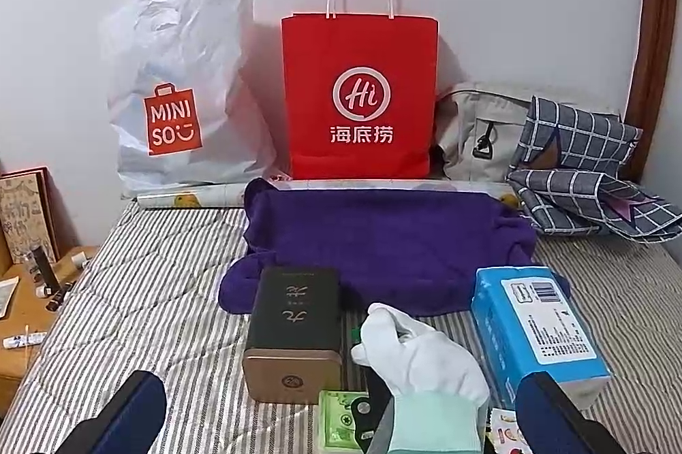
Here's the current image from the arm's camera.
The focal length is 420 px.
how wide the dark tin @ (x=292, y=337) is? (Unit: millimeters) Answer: That'd be about 80mm.
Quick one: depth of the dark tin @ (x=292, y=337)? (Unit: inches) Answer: Somewhere near 13.3in.
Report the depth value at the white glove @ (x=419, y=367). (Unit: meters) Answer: 0.312m from the camera.
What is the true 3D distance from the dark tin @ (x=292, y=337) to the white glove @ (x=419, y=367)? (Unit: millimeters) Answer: Best guess: 105mm.
